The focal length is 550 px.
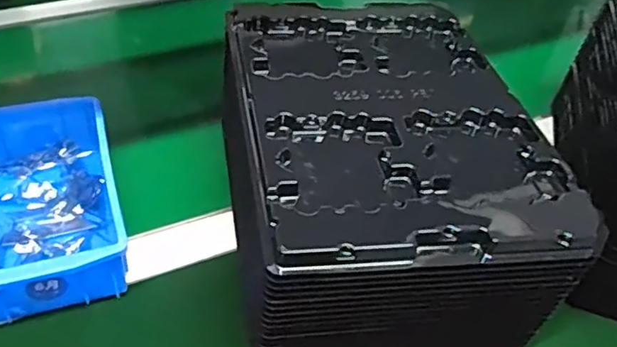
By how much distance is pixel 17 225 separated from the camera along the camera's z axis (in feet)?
1.480

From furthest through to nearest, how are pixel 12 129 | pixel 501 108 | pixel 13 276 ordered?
pixel 12 129
pixel 501 108
pixel 13 276

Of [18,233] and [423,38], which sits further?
[423,38]

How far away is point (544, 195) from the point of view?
1.260 ft

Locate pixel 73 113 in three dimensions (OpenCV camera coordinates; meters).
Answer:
(-0.225, -0.058, 0.506)

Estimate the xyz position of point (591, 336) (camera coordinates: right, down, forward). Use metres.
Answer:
(0.216, 0.125, 0.459)

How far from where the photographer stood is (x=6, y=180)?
1.627 ft

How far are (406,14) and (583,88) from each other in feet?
0.653

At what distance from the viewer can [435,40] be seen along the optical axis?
51.5 cm

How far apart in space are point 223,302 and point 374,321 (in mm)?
124

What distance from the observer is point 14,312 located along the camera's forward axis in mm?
394

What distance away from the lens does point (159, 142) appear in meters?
0.567

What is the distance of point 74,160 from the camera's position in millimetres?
526

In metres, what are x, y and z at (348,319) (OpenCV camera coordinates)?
(0.025, 0.095, 0.367)

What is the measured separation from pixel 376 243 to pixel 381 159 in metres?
0.080

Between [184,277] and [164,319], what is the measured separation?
41 millimetres

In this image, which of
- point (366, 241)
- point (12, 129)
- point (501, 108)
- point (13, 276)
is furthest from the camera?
point (12, 129)

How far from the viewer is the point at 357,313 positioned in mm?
363

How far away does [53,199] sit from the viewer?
0.476 meters

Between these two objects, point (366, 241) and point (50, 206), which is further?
point (50, 206)

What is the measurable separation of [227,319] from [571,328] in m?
0.267

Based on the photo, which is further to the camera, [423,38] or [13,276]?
[423,38]
